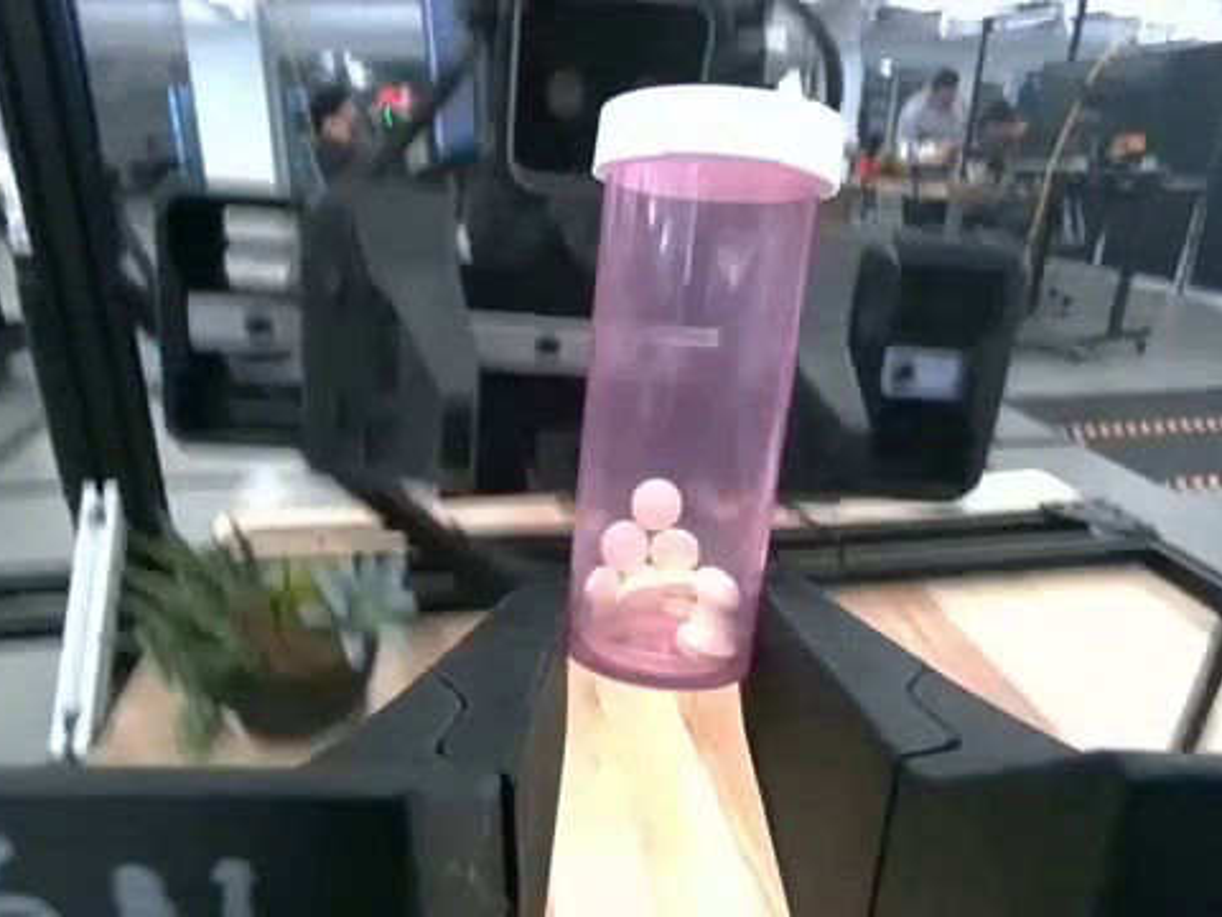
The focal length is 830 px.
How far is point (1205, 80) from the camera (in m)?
4.21
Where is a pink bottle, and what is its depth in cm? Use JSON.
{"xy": [716, 154], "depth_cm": 8.6}
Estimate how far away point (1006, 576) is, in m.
0.62
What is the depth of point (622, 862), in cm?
37.7
